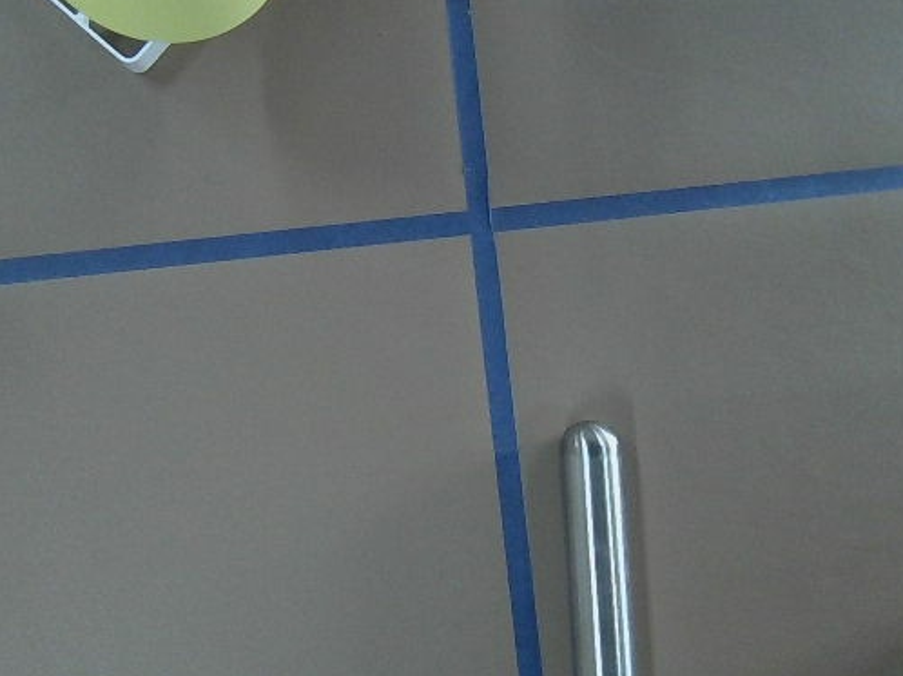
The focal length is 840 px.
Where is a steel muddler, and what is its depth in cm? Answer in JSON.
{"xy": [602, 608], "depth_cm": 33.1}
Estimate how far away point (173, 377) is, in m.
0.33
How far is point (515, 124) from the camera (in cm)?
33.7
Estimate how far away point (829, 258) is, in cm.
34.5
